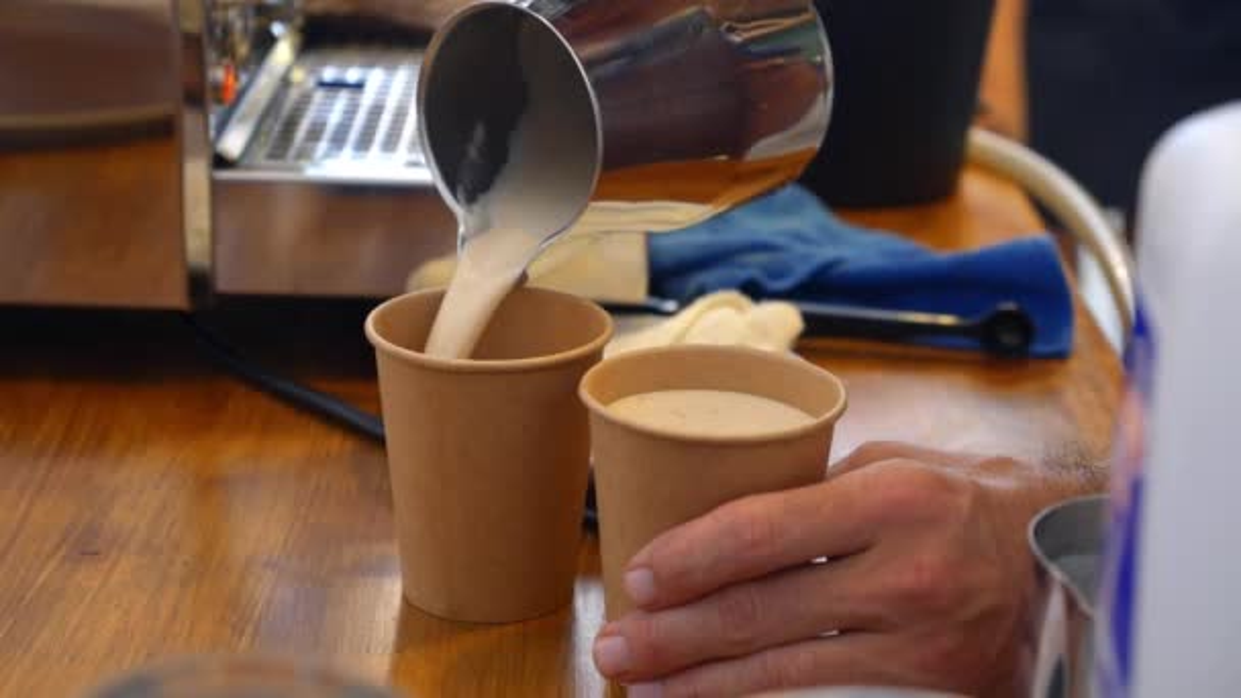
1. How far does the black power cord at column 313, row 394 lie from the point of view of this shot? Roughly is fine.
~40in
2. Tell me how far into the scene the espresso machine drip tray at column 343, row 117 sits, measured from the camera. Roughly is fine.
~43in
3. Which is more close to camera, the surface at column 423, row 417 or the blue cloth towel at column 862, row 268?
The surface at column 423, row 417
